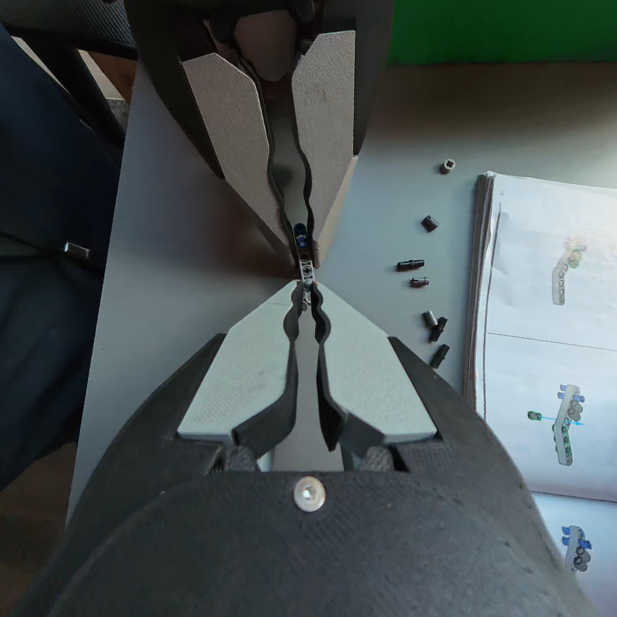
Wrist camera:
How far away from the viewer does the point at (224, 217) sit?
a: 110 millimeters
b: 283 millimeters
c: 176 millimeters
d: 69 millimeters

c

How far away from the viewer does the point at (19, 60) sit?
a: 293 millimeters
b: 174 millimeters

b

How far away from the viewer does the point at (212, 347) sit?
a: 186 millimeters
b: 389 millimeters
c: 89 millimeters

c

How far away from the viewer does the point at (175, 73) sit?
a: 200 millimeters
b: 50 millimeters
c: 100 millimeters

c

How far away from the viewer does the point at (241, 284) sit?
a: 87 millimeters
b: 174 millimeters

b

